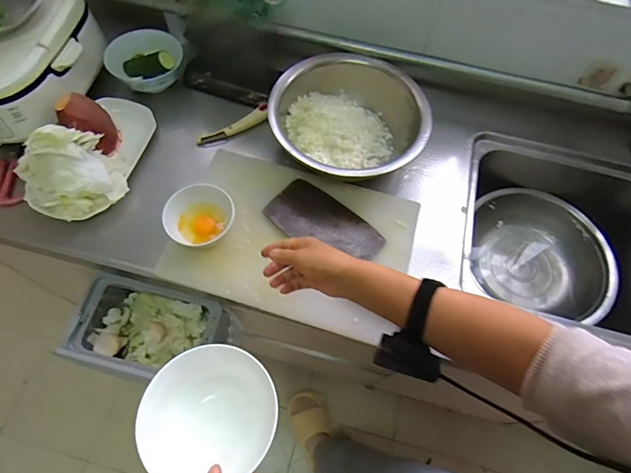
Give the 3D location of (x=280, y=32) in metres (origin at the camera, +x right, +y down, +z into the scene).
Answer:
(-0.072, -0.426, 0.822)

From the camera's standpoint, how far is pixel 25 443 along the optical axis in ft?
4.503

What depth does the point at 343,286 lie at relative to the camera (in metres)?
0.474

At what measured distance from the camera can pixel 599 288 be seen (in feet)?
2.761

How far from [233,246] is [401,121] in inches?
16.96

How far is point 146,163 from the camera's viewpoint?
81.3 centimetres

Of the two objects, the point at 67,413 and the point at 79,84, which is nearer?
the point at 79,84

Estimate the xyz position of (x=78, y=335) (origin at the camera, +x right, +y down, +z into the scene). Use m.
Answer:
(-0.456, 0.190, 0.759)

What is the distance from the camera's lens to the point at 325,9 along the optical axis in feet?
2.893

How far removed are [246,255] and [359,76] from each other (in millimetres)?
450

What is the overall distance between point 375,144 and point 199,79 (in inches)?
17.61

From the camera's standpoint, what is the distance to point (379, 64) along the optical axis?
809 mm

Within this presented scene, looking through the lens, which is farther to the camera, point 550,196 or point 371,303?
point 550,196

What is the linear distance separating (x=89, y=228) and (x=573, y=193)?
1.041 meters

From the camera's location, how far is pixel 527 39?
797mm

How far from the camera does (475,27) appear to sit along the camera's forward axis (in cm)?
82.6

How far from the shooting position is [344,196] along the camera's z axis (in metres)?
0.757

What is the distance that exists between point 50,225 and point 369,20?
79.0cm

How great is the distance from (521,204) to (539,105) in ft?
0.761

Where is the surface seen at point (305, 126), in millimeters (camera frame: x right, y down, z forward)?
(-21, -218, 784)

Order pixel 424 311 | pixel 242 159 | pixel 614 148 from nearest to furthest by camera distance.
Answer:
pixel 424 311
pixel 242 159
pixel 614 148

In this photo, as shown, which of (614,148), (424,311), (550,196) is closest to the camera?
(424,311)

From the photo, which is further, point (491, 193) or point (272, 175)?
point (491, 193)
